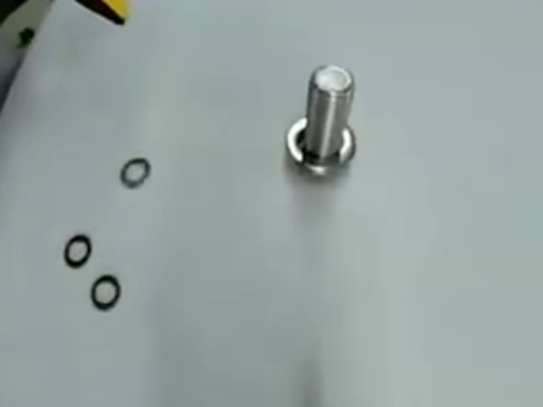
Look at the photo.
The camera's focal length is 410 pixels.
What's the front-to-back distance from the spot at (187, 290) to the spot at (238, 73), relative to the camera (cm)?
Looks like 5.6 centimeters.
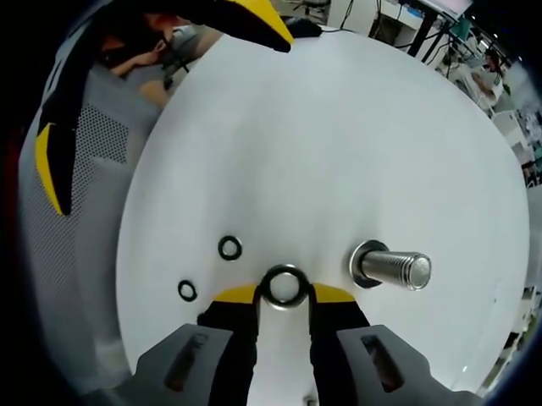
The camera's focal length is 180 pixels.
What's the front-to-back distance from the spot at (403, 277) to the large washer at pixel (284, 287), relative to the camera (cm)?
Looks like 6.1 centimeters.
